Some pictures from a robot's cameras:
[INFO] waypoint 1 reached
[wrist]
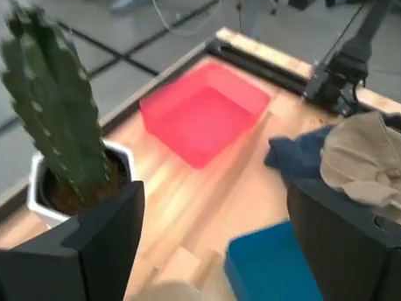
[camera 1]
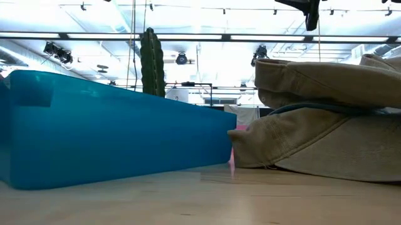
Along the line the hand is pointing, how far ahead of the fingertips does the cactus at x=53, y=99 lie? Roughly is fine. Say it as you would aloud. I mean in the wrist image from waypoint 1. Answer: twelve centimetres
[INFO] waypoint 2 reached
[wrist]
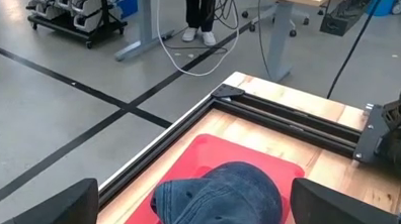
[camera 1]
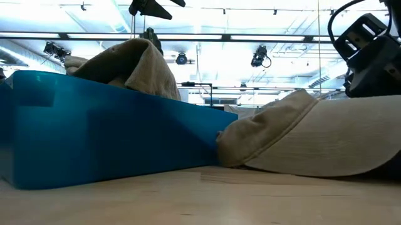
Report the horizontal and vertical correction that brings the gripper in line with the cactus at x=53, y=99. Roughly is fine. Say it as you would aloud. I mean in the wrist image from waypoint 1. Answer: twelve centimetres left / two centimetres up
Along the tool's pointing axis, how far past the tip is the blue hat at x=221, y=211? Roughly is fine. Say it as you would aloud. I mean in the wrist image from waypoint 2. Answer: twenty-seven centimetres
